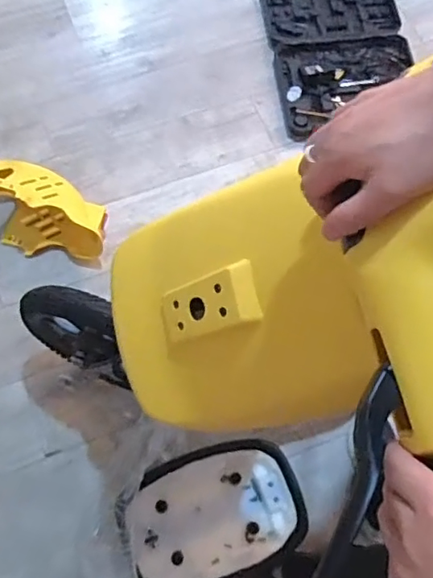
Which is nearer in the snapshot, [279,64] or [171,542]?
[171,542]

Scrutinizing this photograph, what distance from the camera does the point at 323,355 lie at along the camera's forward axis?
1.618ft

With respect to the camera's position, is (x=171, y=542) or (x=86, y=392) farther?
(x=86, y=392)

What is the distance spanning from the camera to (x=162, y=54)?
1637 millimetres

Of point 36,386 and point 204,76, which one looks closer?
point 36,386

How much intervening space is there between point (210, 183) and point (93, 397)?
2.128 feet

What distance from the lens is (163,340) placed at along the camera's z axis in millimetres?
621

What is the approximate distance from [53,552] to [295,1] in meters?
1.682

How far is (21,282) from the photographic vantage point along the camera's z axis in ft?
4.470

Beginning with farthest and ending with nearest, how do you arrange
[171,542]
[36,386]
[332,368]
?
1. [36,386]
2. [171,542]
3. [332,368]

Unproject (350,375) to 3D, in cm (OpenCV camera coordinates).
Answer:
(11.8, 7.6, 48.3)

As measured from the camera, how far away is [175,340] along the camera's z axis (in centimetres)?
61.0

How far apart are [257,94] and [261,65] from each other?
10.8cm

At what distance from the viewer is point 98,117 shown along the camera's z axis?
1523 mm

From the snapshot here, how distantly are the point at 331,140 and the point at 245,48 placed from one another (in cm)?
146.4

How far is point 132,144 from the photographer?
59.00 inches

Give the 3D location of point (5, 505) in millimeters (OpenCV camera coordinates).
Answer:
(-456, 465, 1160)

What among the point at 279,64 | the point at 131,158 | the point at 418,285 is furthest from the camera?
the point at 279,64

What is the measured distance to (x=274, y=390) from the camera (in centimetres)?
55.3

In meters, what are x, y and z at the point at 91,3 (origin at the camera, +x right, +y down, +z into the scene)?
(-0.396, -0.902, 1.680)

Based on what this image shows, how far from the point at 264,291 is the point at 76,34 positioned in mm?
1459

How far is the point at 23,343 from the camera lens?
1.306 metres

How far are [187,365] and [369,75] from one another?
4.385ft
